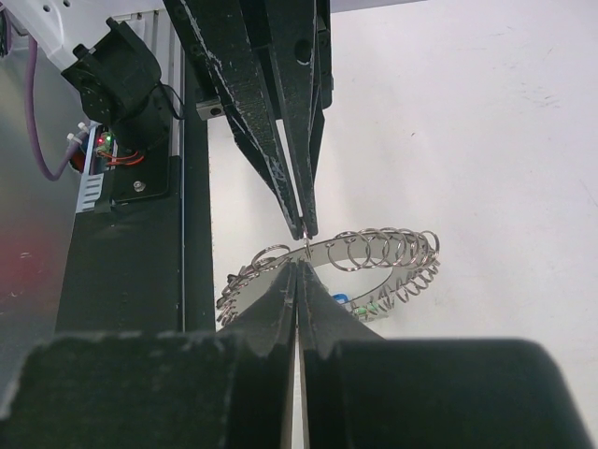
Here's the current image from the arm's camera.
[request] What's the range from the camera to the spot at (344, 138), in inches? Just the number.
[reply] 19.0
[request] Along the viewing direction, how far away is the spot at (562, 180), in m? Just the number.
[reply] 0.434
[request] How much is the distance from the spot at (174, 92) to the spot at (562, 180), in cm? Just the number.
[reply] 52.4
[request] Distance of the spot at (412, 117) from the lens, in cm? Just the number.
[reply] 49.3
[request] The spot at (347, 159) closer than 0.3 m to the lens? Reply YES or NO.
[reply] NO
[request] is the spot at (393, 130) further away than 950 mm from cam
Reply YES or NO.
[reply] NO
